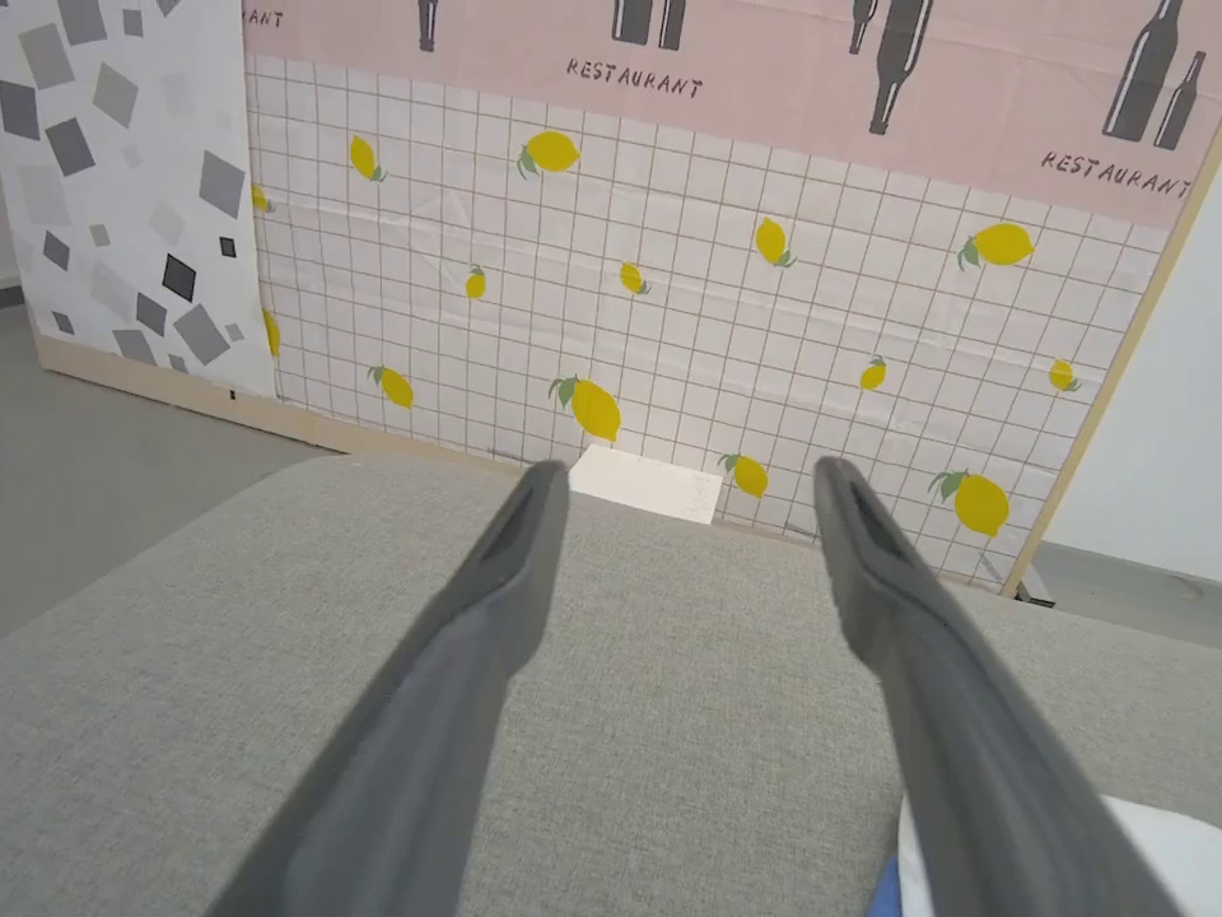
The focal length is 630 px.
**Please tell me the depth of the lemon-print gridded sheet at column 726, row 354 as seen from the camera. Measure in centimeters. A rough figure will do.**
about 91 centimeters

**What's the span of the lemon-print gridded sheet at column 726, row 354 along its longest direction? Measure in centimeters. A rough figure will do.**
about 127 centimeters

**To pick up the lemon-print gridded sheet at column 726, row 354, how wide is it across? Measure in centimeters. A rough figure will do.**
about 47 centimeters

